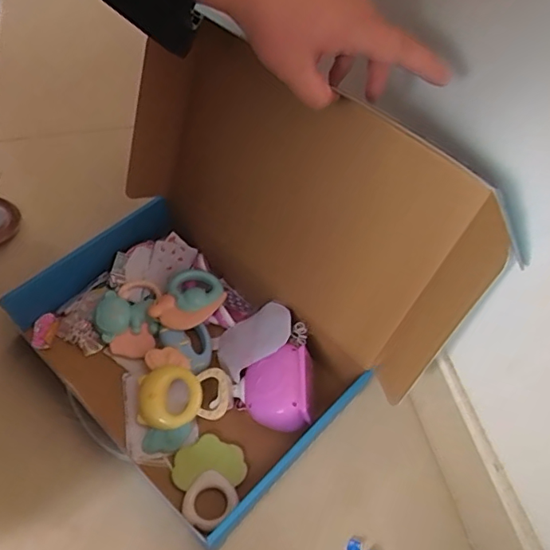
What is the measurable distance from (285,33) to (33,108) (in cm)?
59.6

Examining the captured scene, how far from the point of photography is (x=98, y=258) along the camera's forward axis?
2.064 ft

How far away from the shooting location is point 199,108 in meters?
0.58

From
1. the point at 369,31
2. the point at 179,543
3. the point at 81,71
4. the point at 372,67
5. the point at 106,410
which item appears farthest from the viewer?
the point at 81,71

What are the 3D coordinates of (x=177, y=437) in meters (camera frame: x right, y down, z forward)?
(-0.102, 0.169, 0.536)

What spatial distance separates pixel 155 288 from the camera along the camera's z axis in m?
0.63

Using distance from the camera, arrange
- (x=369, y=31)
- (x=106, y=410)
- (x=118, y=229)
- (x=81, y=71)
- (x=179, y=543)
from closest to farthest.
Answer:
(x=369, y=31), (x=179, y=543), (x=106, y=410), (x=118, y=229), (x=81, y=71)

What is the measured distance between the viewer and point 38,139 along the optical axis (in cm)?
79.5

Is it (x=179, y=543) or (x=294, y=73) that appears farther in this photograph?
(x=179, y=543)

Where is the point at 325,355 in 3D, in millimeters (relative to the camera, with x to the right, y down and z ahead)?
(56, 89, 572)

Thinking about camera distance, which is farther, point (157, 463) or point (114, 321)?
point (114, 321)

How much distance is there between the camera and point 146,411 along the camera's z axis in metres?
0.54

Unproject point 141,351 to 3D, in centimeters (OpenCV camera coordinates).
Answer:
(-15.3, 8.7, 59.1)

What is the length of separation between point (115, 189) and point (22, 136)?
15.8cm

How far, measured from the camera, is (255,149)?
571 millimetres

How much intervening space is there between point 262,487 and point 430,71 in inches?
14.90

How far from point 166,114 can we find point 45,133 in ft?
0.96

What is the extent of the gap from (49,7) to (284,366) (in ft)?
1.94

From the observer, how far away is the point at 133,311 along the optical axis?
0.60m

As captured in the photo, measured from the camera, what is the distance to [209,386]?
1.833 feet

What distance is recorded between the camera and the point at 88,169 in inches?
31.66

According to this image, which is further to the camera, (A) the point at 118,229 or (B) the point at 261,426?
(A) the point at 118,229

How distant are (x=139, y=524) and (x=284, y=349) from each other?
0.733 feet
